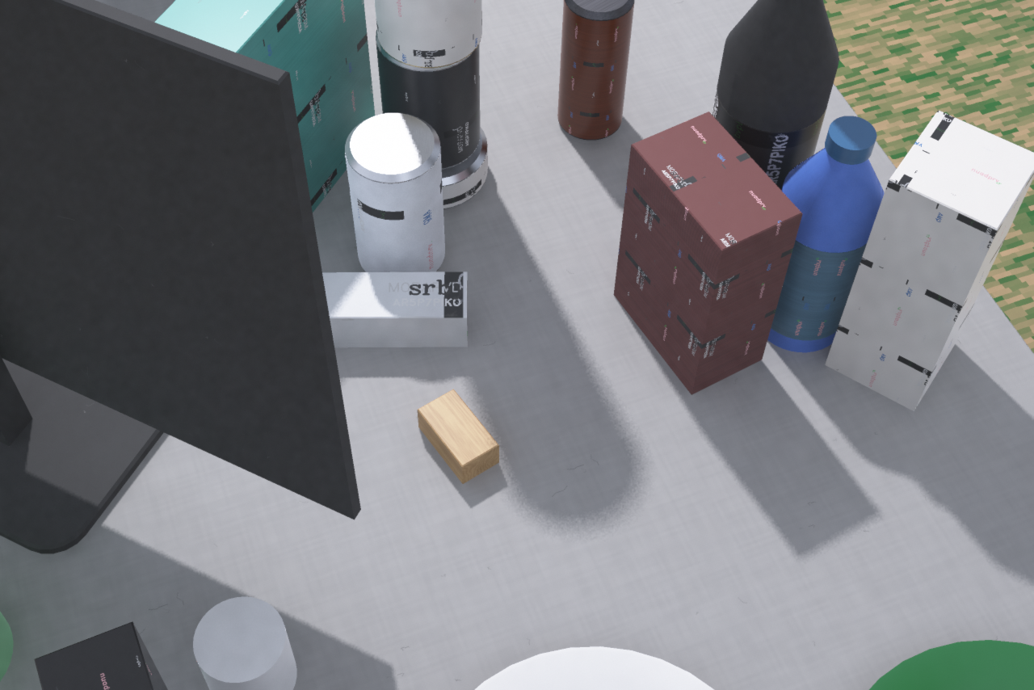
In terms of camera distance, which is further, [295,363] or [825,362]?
[825,362]

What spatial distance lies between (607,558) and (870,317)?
24.1 cm

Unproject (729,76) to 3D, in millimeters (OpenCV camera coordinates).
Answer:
(141, -178, 906)

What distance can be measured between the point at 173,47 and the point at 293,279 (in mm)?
133

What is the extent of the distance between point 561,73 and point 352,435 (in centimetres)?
33.8

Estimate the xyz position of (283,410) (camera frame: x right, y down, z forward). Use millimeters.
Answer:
(-129, 36, 753)

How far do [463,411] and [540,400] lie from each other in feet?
0.211

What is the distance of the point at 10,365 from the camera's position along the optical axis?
96.7cm

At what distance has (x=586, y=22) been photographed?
101.2cm

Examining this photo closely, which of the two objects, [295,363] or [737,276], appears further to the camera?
[737,276]

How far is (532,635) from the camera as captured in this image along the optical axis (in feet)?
2.839

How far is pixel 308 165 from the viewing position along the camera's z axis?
1.027 meters

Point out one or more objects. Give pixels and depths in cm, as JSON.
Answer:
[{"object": "cylinder", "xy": [244, 647], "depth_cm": 79.8}, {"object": "bottle", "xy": [827, 235], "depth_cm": 89.0}]

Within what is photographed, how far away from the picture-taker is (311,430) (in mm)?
756

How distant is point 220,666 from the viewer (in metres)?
0.791

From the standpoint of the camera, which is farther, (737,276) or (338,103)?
(338,103)

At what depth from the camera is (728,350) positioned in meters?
0.949

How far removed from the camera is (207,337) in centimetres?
72.8
